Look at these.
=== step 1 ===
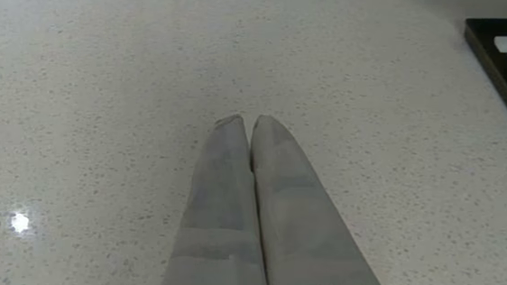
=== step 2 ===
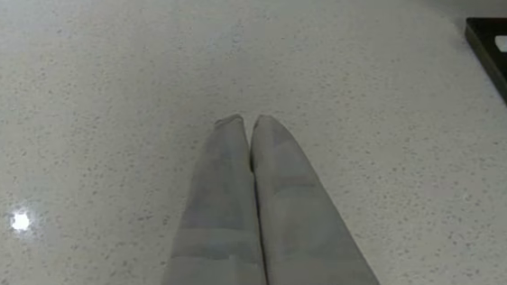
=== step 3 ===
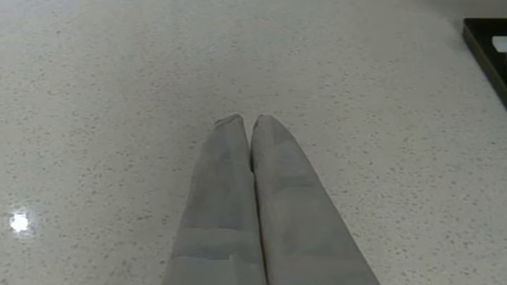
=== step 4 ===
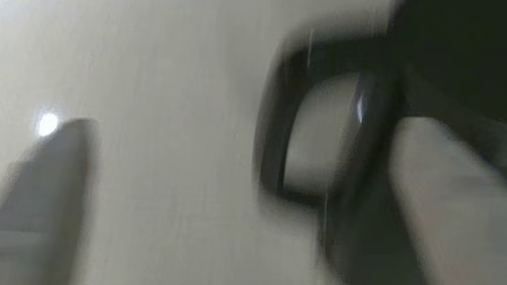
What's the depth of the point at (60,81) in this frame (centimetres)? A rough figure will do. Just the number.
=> 57
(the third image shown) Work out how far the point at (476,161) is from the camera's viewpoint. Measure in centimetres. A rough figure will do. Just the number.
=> 47
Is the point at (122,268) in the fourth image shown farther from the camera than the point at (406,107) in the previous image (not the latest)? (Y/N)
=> N
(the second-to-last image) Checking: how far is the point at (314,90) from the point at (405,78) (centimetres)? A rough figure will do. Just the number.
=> 9
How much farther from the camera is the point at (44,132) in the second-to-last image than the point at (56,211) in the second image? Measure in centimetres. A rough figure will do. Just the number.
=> 7
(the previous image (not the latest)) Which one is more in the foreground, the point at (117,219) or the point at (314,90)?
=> point at (117,219)
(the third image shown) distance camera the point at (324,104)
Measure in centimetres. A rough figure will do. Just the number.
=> 52
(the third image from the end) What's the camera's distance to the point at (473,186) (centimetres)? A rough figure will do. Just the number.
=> 45
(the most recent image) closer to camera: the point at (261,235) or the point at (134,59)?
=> point at (261,235)
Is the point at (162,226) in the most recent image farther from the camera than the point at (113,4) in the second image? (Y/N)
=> N
